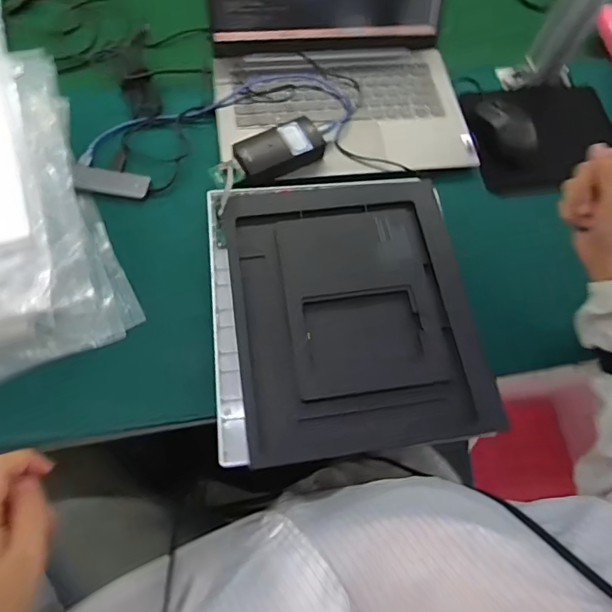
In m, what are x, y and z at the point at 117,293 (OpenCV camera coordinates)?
(-0.206, -0.014, 0.529)

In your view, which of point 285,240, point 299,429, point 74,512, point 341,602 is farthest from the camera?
point 74,512

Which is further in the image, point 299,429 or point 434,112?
point 434,112

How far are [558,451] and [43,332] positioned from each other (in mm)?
1087

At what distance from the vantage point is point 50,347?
1.624 feet

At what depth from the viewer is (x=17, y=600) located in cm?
29.7

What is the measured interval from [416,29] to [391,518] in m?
0.67

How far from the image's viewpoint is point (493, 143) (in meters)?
0.64

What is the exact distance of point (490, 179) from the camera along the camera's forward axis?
0.64 meters

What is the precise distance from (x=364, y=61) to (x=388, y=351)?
461 millimetres

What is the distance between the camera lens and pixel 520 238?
0.61m

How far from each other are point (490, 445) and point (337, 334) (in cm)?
83.8

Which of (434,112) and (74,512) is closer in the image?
(74,512)

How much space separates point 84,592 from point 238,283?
44.5 cm

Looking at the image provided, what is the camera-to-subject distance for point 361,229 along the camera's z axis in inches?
21.88

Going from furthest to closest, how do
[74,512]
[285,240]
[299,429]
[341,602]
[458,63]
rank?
[458,63], [74,512], [285,240], [299,429], [341,602]

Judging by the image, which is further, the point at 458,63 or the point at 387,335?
the point at 458,63

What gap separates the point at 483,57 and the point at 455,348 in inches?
32.56

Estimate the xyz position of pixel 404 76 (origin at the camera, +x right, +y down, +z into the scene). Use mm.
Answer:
(143, -331, 699)

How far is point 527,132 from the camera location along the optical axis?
64.5cm

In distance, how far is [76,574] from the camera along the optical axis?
0.60 m

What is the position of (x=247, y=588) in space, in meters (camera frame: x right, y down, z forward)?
(-0.036, 0.176, 0.302)

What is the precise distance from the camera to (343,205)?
571 millimetres
